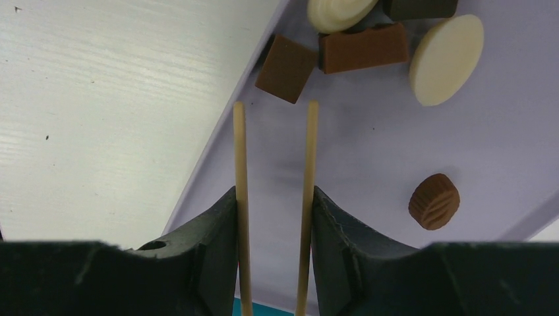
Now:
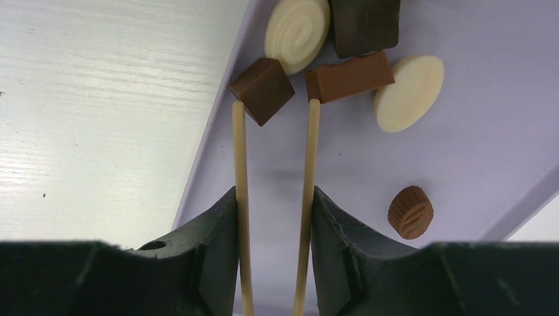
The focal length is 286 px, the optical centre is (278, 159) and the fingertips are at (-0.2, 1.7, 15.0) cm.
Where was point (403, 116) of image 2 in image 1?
[440, 86]
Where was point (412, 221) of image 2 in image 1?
[437, 210]
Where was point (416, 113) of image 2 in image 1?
[455, 83]
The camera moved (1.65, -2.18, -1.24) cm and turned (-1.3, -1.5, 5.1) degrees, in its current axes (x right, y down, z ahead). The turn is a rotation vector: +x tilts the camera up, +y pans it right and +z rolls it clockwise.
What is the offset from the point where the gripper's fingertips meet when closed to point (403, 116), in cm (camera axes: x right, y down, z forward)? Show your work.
In image 1: (440, 86)
Lens distortion: small
Without the rotation = (440, 86) rotated by (1.3, 1.5, -5.1) degrees = (444, 63)
Disparity in y = 63 − 116 = -53 px
Pixels from centre = 63 − 159 = -96 px
Depth = (focal length × move down − pixels from centre × move ahead) ÷ disparity = (286 × (-2.18) − (-96) × (-1.24)) ÷ (-53) = (-623.48 − 119.04) ÷ (-53) = -742.52 ÷ (-53) = 14.0 cm
Right of the camera = (x − centre x) × depth ÷ focal length = (403 − 278) × 14.0 ÷ 286 = 6.1 cm
Down from the camera = (y − centre y) × depth ÷ focal length = (116 − 159) × 14.0 ÷ 286 = -2.1 cm
Offset = (right, down, depth) − fingertips = (6.1, -2.1, 14.0) − (-0.2, 1.7, 15.0) = (6.3, -3.8, -1.0) cm
Is that point where the fingertips would close? no
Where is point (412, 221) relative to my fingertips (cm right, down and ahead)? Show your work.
In image 1: (437, 210)
Lens distortion: small
Without the rotation = (437, 210) rotated by (1.3, 1.5, -5.1) degrees = (450, 189)
Disparity in x = 450 − 412 = 38 px
Pixels from centre = 450 − 278 = 172 px
Depth = (focal length × move right − pixels from centre × move ahead) ÷ disparity = (286 × 1.65 − 172 × (-1.24)) ÷ 38 = (471.9 − (-213.28)) ÷ 38 = 685.18 ÷ 38 = 18.0 cm
Right of the camera = (x − centre x) × depth ÷ focal length = (412 − 278) × 18.0 ÷ 286 = 8.4 cm
Down from the camera = (y − centre y) × depth ÷ focal length = (221 − 159) × 18.0 ÷ 286 = 3.9 cm
Offset = (right, down, depth) − fingertips = (8.4, 3.9, 18.0) − (-0.2, 1.7, 15.0) = (8.6, 2.2, 3.0) cm
Is that point where the fingertips would close? no
